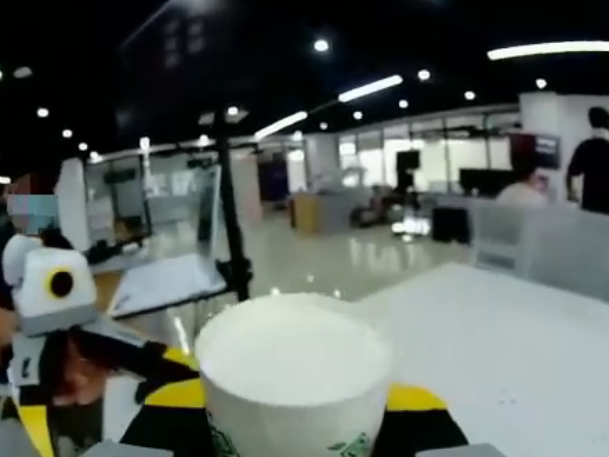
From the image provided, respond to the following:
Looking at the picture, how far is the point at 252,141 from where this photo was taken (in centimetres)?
596.7

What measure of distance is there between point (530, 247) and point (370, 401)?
108.8 centimetres

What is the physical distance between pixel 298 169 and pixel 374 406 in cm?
617.0

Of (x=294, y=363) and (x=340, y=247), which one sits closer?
(x=294, y=363)

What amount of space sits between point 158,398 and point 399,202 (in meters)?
5.907

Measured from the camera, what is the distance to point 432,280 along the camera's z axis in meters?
0.904

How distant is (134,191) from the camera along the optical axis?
5.864 m

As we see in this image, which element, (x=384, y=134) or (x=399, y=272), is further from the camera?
(x=384, y=134)

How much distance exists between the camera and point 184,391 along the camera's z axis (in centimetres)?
8.1

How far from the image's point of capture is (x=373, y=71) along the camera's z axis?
4.002 meters

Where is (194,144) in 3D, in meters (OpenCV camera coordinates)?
(-2.413, -1.909, 5.997)

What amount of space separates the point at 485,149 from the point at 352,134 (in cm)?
273.6

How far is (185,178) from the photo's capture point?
242.22 inches

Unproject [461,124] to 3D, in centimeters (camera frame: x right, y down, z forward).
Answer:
(315.4, -213.8, 503.5)

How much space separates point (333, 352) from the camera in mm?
68

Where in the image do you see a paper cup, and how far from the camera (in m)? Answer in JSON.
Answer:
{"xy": [292, 402], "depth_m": 0.053}

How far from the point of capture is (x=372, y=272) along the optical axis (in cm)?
348.5

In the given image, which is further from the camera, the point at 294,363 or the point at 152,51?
the point at 152,51
